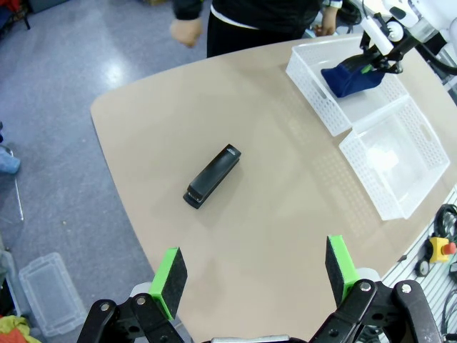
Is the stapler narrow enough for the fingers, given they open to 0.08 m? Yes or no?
yes
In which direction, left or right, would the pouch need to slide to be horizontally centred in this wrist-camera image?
left
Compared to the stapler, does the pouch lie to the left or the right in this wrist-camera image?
right
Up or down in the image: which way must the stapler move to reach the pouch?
up
